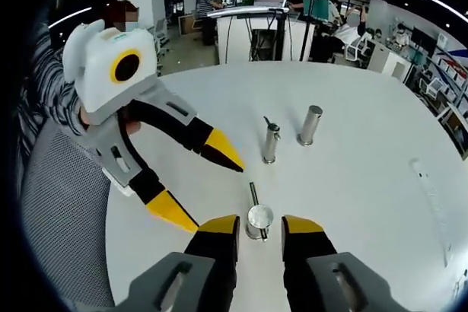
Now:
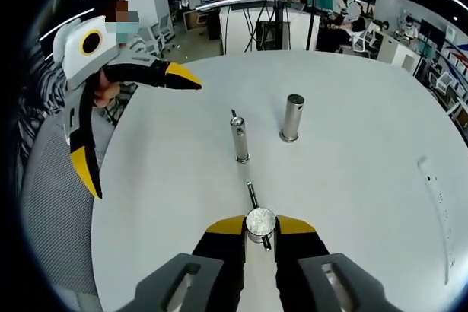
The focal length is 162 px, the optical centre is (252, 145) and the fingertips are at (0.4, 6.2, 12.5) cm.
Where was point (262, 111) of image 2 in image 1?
[277, 117]
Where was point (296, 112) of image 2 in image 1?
[315, 120]
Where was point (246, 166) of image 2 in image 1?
[271, 167]
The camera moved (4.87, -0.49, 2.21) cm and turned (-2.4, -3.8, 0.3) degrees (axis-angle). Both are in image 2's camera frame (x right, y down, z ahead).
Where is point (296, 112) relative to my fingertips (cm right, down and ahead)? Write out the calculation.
In image 1: (315, 120)
Lens distortion: too large to triangulate
Estimated depth ≈ 17.5 cm
Right of the camera ≈ 5.0 cm
Down from the camera ≈ -3.8 cm
From the fingertips = (right, down, depth) - fingertips = (5.0, -3.8, 17.5) - (0.4, 6.2, 12.5) = (4.6, -10.0, 5.0) cm
Would closing now pinch that exact spot? no
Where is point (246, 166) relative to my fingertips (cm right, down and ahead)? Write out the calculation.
In image 1: (271, 167)
Lens distortion: small
Without the rotation = (271, 167) rotated by (2.4, 3.8, -0.3) degrees = (282, 160)
Shift in x = 282 - 246 = 36 px
Pixels from centre = 282 - 252 = 30 px
Depth = (focal length × move right - pixels from centre × move ahead) / shift = (162 × 4.87 - 30 × 2.21) / 36 = (788.94 - 66.3) / 36 = 722.64 / 36 = 20.1 cm
Right of the camera = (x - centre x) × depth / focal length = (246 - 252) × 20.1 / 162 = -0.7 cm
Down from the camera = (y - centre y) × depth / focal length = (166 - 145) × 20.1 / 162 = 2.6 cm
From the fingertips = (right, down, depth) - fingertips = (-0.7, 2.6, 20.1) - (0.4, 6.2, 12.5) = (-1.1, -3.6, 7.6) cm
Would closing now pinch that exact spot? no
